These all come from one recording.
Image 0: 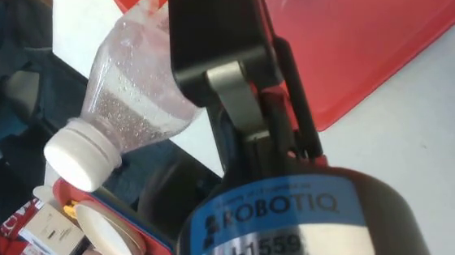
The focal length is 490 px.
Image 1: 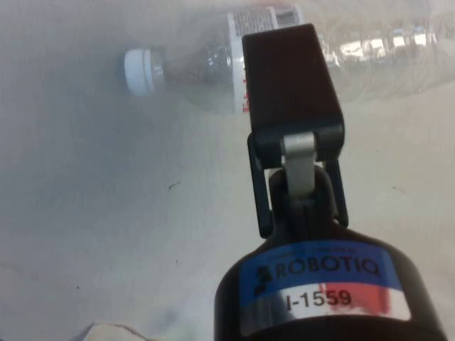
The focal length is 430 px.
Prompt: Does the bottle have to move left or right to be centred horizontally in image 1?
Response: left

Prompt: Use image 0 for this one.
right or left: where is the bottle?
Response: left

